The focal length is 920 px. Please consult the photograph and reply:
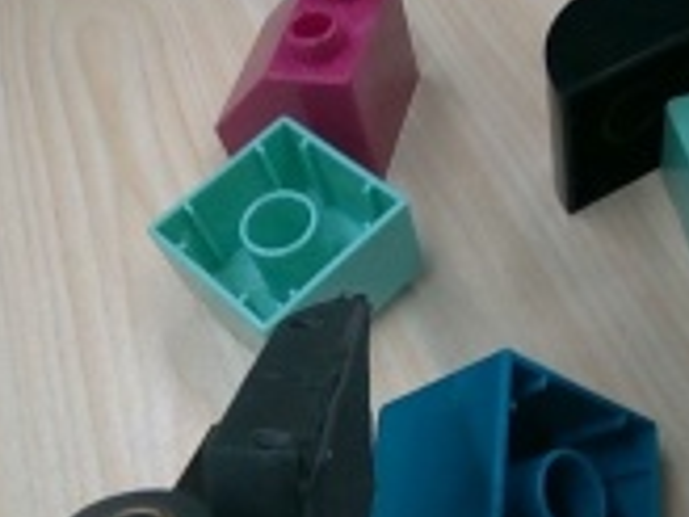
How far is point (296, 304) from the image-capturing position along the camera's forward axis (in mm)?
142

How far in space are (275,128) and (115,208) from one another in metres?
0.047

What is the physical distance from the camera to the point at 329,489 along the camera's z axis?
78 millimetres

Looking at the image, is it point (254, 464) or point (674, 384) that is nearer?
point (254, 464)

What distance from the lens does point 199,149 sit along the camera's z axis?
0.652ft

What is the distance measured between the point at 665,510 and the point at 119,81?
0.151 metres

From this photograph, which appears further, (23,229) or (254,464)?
(23,229)

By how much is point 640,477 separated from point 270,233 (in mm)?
73

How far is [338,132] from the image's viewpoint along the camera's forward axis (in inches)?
6.68

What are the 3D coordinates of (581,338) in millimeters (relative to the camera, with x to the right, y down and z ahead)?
(41, 14, 152)

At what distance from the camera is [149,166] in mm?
199

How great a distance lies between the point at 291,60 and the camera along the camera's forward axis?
16.6cm

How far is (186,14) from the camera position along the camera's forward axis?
8.86 inches

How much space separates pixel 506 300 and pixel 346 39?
0.054 metres

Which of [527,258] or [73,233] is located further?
[73,233]

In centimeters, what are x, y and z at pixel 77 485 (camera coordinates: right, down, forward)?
(-4.4, 3.8, 15.9)

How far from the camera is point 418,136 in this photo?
18.7 cm

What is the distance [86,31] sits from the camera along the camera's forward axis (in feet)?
0.754

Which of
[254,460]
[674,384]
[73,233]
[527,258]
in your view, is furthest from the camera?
[73,233]

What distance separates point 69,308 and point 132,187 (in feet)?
0.097

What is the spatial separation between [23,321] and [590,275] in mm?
107

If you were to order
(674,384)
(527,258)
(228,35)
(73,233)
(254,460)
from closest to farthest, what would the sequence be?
(254,460) < (674,384) < (527,258) < (73,233) < (228,35)

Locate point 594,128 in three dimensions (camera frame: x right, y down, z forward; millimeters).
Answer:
(43, -22, 152)
